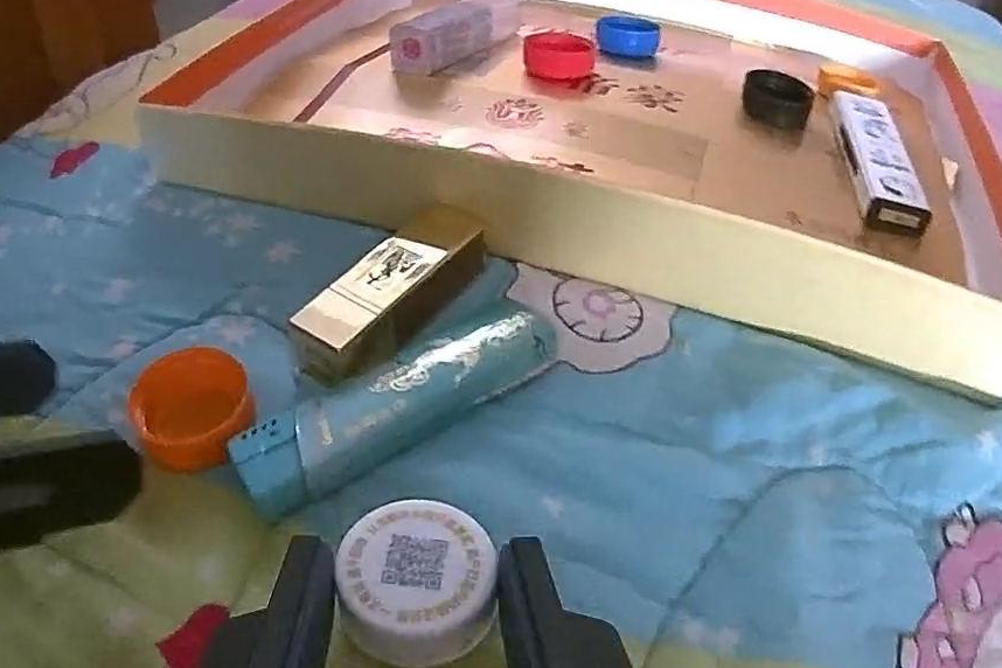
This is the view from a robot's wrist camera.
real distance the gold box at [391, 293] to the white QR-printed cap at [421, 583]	80 millimeters.
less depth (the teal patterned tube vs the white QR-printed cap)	The white QR-printed cap.
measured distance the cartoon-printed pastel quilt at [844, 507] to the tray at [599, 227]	95 millimeters.
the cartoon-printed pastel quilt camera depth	142 millimeters.
